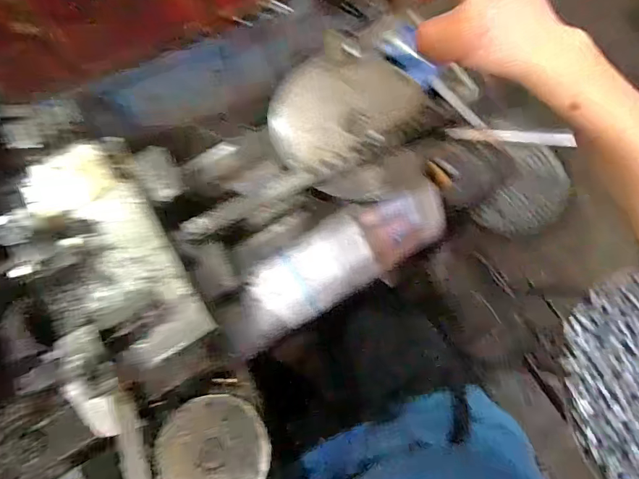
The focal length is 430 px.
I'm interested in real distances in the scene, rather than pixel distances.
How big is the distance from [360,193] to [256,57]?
24.1 cm

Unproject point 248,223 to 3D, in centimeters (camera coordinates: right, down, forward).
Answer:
(-8.2, -1.9, 50.0)

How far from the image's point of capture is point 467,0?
0.970 ft

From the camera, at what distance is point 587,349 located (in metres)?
0.61

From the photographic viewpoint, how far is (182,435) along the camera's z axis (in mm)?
403

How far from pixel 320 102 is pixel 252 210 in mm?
161

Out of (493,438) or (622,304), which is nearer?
(493,438)

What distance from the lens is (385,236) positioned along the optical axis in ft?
1.98

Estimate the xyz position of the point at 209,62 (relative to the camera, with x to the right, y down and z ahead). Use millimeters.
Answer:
(-145, -234, 572)

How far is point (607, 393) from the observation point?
0.58 meters

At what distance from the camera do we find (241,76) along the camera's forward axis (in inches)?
23.54

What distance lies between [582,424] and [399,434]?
0.879ft

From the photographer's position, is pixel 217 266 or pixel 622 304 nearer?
pixel 217 266

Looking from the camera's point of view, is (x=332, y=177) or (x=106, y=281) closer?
(x=106, y=281)

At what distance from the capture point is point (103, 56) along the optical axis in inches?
20.71

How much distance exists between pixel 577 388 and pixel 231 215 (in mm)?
528

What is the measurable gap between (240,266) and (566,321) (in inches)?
19.00

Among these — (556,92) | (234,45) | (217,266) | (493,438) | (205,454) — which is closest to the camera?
(556,92)

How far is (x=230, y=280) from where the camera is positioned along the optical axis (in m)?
0.48

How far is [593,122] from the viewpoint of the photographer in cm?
28.7

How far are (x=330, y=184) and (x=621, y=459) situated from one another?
1.734ft

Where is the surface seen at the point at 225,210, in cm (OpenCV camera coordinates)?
(-10.7, -3.2, 48.9)

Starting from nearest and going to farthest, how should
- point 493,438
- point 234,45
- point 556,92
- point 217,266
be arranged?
point 556,92 < point 217,266 < point 493,438 < point 234,45
